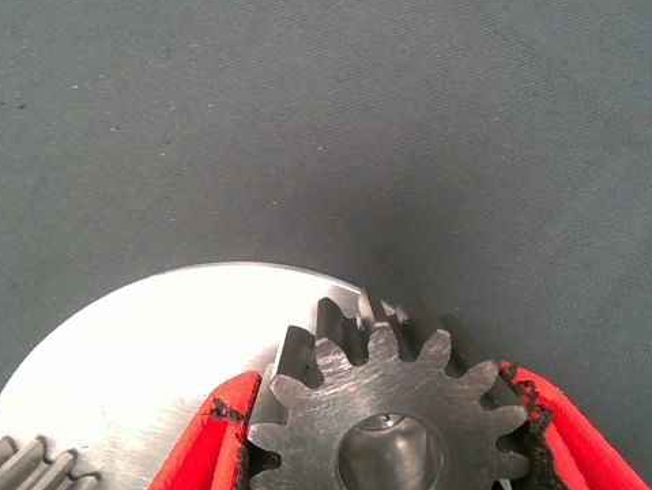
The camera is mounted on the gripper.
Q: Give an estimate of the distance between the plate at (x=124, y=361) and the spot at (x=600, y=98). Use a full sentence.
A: The segment joining the plate at (x=124, y=361) and the spot at (x=600, y=98) has a length of 13.0 cm.
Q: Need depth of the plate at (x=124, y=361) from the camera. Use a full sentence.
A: The camera's distance to the plate at (x=124, y=361) comes out to 12.2 cm.
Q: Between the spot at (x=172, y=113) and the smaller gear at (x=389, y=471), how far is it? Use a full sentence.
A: The distance from the smaller gear at (x=389, y=471) to the spot at (x=172, y=113) is 9.0 cm.
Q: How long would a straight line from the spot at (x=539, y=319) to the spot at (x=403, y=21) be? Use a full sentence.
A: The actual distance between the spot at (x=539, y=319) and the spot at (x=403, y=21) is close to 8.1 cm.
